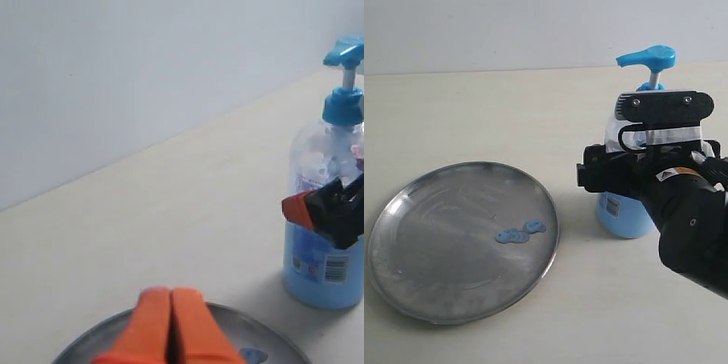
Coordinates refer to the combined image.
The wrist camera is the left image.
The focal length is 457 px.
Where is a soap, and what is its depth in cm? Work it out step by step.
Pixel: (252, 356)
Opposite edges: (239, 349), (263, 361)
Size in pixels = √((263 - 239)² + (361 - 349)²) = 27 px
Real size ≈ 2.4 cm
Depth = focal length · real size / size in pixels = 457 · 2.4 / 27 = 40.6 cm
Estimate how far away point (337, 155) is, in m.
0.376
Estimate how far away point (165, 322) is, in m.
0.096
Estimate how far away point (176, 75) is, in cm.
78.4
